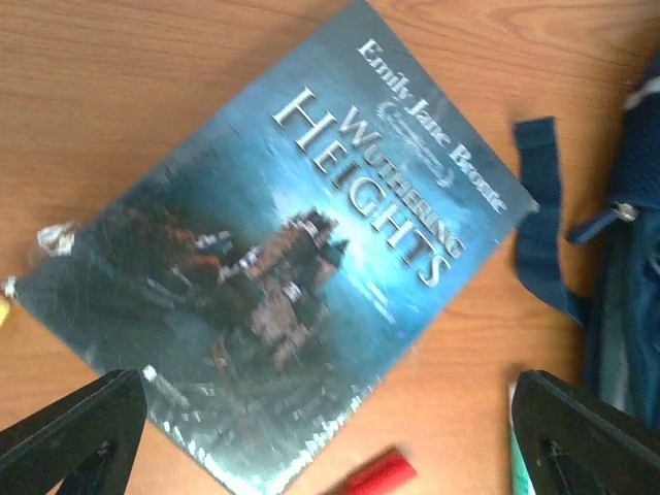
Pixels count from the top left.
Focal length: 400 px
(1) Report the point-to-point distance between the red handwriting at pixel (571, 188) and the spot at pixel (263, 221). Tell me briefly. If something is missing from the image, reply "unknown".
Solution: unknown
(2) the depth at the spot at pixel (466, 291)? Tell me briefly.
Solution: In this image, the depth of the spot at pixel (466, 291) is roughly 0.236 meters.
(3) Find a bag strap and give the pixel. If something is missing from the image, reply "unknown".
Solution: (541, 206)
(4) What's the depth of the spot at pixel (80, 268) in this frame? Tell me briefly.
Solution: Relative to the camera, the spot at pixel (80, 268) sits at a depth of 0.167 meters.
